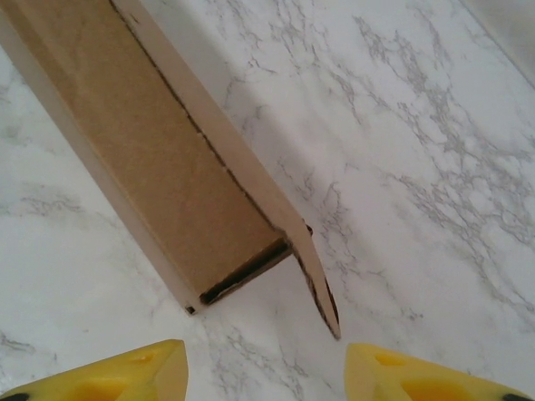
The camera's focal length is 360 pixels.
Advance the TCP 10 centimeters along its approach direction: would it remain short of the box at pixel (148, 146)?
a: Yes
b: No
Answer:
b: No
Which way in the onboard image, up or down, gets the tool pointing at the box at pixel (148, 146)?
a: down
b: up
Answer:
b: up
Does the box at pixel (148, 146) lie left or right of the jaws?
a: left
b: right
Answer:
a: left
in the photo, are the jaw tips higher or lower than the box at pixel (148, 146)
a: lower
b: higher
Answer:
a: lower
